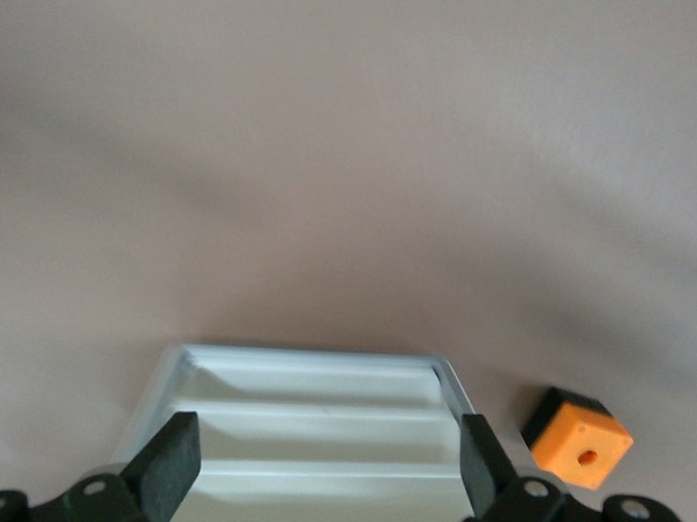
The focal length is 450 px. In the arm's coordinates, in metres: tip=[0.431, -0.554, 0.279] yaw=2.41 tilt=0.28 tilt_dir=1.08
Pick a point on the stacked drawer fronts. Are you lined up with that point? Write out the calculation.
Stacked drawer fronts: pixel (320, 422)
Where the gripper would land: (325, 231)
Offset right in the image ≈ -0.012 m
Offset up in the image ≈ -0.153 m
Image right, in the arm's axes = (cos(yaw), sin(yaw)) = (cos(2.41), sin(2.41)) = (-0.744, 0.668)
Image up, in the arm's axes = (-sin(yaw), cos(yaw)) = (-0.668, -0.744)
Move = offset right × image right + offset up × image up = -0.012 × (-0.744, 0.668) + (-0.153) × (-0.668, -0.744) = (0.111, 0.106) m
Target = tip + move = (0.431, -0.554) + (0.111, 0.106) = (0.542, -0.448) m
Length of the move = √(0.111² + 0.106²) = 0.153 m
Lined up (within 0.02 m)? 0.153 ≥ 0.02, so no
